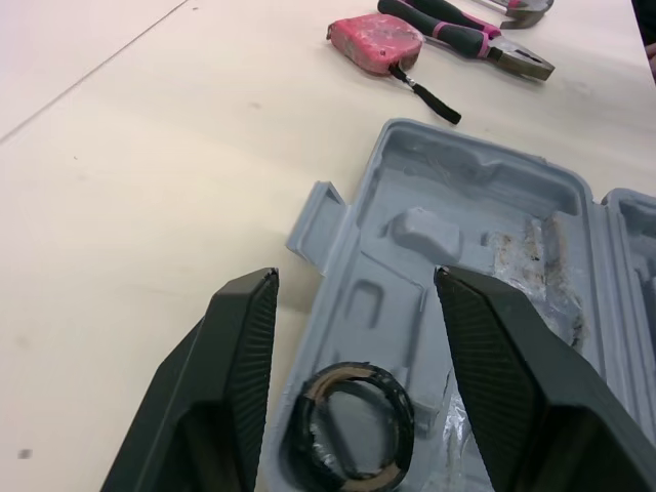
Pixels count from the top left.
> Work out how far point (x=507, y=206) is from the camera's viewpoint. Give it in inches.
8.8
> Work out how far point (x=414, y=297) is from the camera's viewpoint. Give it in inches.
7.2
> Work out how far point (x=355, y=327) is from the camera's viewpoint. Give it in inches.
6.8
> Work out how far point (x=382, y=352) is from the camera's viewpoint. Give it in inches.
6.6
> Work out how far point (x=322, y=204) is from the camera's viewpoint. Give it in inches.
7.4
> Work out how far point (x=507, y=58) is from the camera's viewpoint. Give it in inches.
12.3
